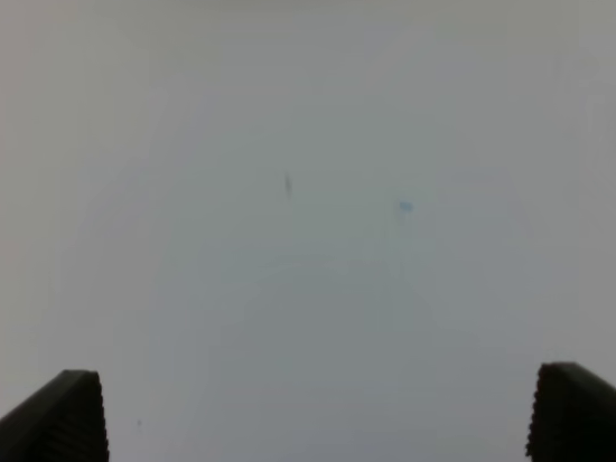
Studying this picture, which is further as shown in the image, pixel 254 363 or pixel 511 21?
pixel 511 21

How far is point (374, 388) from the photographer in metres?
0.388

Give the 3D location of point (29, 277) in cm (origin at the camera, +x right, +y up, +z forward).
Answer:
(-16.5, -2.8, 40.3)

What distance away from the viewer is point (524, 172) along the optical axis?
438mm

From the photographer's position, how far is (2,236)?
0.410 metres

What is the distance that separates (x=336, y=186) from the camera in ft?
1.411

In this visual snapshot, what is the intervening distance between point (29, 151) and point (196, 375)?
180 millimetres

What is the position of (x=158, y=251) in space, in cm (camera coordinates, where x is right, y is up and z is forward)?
(-9.1, -1.2, 41.1)

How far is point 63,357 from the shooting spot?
1.272 ft

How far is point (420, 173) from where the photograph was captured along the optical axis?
43.5cm

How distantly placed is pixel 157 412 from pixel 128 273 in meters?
0.083

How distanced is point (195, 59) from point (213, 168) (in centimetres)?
8.3

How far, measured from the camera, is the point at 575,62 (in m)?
0.470

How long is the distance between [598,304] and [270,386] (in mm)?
199

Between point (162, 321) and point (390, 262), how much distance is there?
0.140 m

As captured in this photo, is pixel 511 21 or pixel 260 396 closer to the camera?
pixel 260 396

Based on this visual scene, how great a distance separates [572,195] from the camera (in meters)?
0.434

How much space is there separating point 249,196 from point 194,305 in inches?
3.02

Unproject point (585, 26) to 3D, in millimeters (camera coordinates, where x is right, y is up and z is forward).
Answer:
(192, 143, 480)

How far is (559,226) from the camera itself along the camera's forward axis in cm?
42.6
